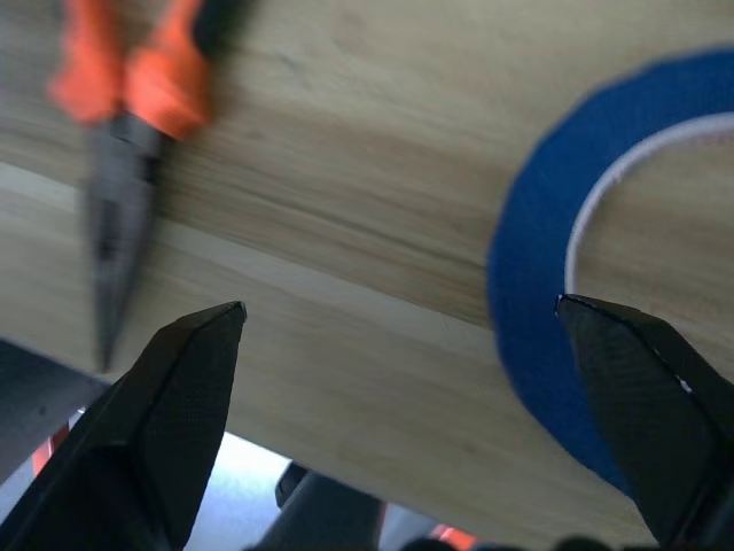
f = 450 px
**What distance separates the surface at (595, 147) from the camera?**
~4.7 in

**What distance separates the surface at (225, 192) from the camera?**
~5.6 in

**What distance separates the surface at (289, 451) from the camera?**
~5.6 in

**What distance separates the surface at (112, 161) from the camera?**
~5.2 in

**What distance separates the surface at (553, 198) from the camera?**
~4.8 in

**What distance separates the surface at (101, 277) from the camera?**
~5.4 in

